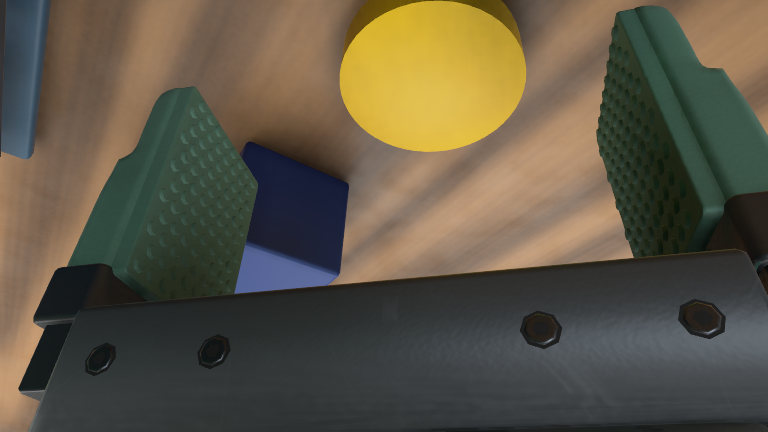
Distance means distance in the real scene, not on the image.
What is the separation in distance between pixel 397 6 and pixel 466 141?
54mm

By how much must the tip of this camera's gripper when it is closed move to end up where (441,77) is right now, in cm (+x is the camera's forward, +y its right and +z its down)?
(1.9, 1.1, -1.4)

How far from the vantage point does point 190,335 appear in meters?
0.07

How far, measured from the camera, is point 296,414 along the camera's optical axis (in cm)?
6.2

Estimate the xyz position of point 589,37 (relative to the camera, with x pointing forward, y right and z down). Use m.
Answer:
(0.154, 0.062, -0.054)

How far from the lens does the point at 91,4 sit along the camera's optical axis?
0.15 m

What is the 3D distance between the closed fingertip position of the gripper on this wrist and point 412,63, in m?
0.02

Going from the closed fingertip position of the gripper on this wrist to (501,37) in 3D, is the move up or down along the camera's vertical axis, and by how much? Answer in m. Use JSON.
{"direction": "up", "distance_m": 0.023}

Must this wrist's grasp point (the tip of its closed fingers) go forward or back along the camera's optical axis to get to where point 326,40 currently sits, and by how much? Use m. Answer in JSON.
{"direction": "forward", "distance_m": 0.030}

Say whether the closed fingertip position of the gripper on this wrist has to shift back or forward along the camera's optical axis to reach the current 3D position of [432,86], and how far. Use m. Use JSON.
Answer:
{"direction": "forward", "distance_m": 0.021}

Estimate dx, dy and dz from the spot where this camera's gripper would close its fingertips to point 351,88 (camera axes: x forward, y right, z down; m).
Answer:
(0.027, -0.015, -0.013)

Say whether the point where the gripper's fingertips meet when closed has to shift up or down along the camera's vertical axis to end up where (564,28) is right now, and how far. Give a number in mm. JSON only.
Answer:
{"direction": "up", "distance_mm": 30}

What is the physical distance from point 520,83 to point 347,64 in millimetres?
52

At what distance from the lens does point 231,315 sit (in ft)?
0.24

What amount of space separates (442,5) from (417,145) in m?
0.05

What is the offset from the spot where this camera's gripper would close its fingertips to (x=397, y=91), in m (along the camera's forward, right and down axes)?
(0.023, -0.001, -0.011)

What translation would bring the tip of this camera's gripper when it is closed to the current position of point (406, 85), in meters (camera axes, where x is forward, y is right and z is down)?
(0.022, 0.001, -0.012)

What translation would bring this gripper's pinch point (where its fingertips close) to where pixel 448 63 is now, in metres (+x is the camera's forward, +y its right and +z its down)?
(0.015, 0.013, -0.017)

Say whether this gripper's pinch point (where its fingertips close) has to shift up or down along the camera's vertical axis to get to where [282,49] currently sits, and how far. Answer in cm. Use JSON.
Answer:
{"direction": "up", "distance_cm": 2.7}

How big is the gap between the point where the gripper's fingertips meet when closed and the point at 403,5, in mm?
30
